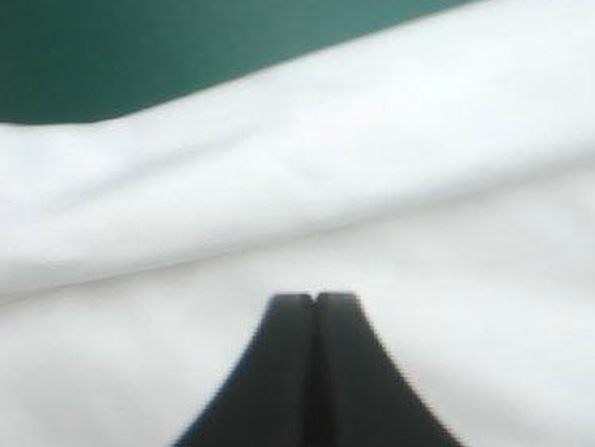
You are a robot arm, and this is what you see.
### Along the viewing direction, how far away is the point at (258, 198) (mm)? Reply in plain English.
Estimated at 238 mm.

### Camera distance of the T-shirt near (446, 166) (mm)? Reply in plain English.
Somewhere near 238 mm.

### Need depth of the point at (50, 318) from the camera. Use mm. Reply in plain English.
About 243 mm from the camera.

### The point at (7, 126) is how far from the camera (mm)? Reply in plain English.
240 mm from the camera.

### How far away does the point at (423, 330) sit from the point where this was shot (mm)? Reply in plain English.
That's 243 mm.

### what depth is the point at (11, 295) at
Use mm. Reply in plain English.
Somewhere near 243 mm.

